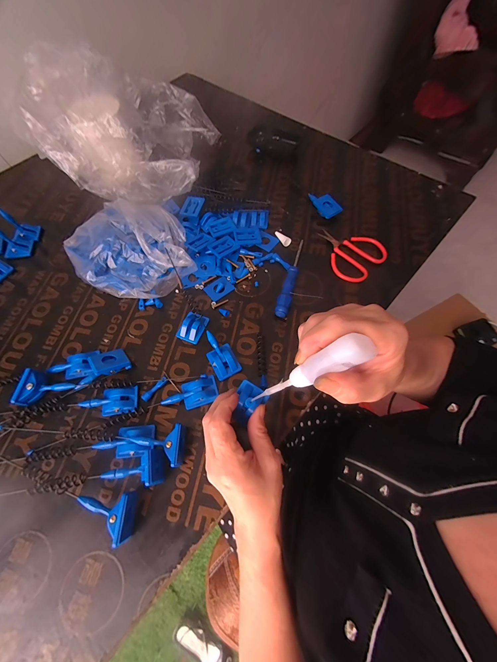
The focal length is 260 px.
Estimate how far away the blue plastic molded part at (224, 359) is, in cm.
35.4
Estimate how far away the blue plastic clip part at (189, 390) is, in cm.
33.3
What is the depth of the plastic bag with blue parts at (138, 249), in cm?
41.9
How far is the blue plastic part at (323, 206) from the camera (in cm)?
46.3
